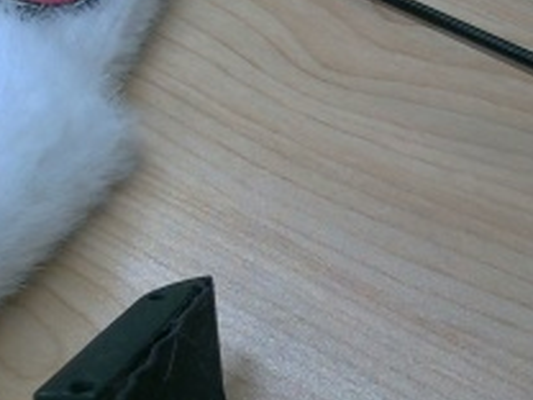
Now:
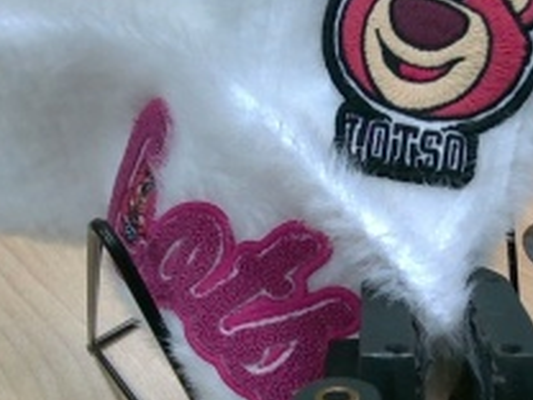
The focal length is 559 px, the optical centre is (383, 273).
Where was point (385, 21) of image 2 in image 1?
out of view
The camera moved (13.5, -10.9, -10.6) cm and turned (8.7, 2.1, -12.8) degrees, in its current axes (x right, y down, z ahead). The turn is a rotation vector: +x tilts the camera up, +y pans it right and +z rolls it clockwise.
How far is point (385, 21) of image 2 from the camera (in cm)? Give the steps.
Same point in image 1: out of view, so can't triangulate
Estimated depth ≈ 9.2 cm
